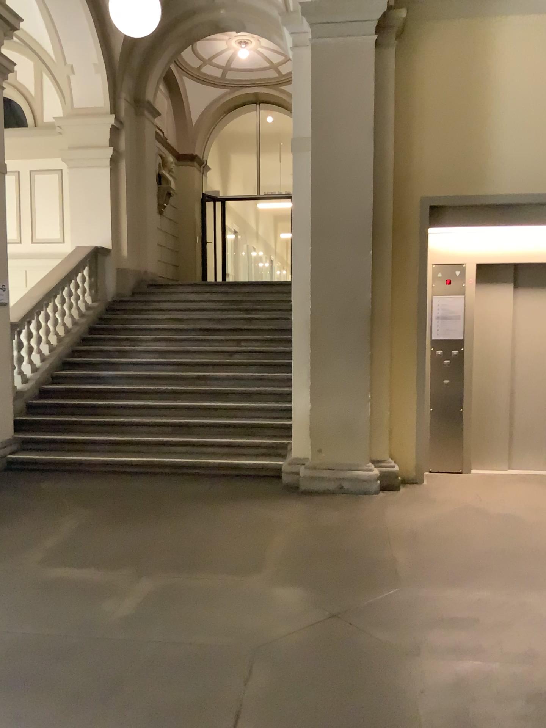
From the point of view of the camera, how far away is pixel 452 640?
9.61 ft

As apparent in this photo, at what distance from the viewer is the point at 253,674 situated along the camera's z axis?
8.73 ft

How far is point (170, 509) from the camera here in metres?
4.88

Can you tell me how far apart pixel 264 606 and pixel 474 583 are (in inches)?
49.3

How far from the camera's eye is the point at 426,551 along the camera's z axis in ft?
13.1

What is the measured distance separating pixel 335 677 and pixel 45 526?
2.66 metres

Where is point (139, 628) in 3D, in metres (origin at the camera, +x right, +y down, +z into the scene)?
(-0.66, 1.37, 3.05)

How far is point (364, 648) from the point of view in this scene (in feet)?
9.37

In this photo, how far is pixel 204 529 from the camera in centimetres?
445

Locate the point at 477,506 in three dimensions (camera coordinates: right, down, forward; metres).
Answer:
(1.67, 1.22, 4.93)

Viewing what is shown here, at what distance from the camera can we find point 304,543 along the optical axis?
4.17m

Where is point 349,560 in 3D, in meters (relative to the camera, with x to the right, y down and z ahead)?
(0.50, 1.31, 3.88)

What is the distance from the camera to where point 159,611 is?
10.6 feet

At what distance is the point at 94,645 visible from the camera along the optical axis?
289 centimetres

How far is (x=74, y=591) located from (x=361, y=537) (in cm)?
194
